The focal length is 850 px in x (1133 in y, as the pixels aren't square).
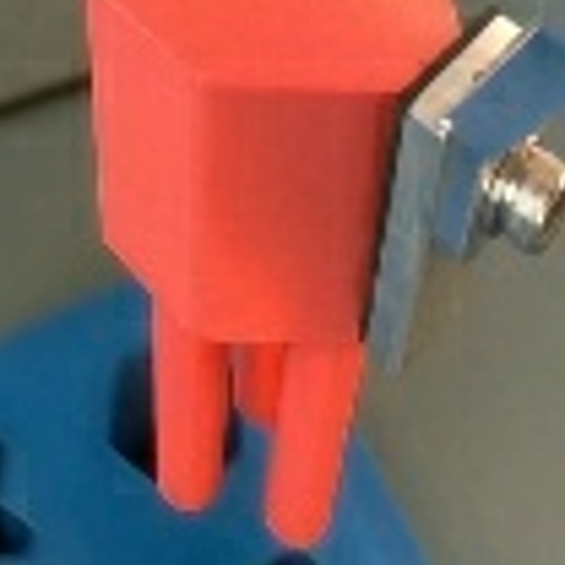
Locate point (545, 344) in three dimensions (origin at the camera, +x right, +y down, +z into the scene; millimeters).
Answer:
(105, 19, 347)

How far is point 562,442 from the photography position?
0.32 m

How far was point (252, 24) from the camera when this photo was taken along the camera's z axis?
122mm

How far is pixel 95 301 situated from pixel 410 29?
0.17 meters

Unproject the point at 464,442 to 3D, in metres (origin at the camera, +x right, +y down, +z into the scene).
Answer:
(0.067, 0.045, 0.319)

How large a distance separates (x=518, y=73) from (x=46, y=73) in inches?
12.53

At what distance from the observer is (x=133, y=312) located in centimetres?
26.7

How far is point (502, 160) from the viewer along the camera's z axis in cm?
10.9

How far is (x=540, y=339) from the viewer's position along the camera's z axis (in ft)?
1.14

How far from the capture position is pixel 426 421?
0.32 metres

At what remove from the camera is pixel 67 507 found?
231 millimetres

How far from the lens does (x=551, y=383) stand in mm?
338

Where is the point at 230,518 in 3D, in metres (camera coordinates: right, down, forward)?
(-0.015, 0.050, 0.235)

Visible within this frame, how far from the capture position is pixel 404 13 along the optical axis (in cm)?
12.6

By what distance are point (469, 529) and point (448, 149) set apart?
0.21 meters
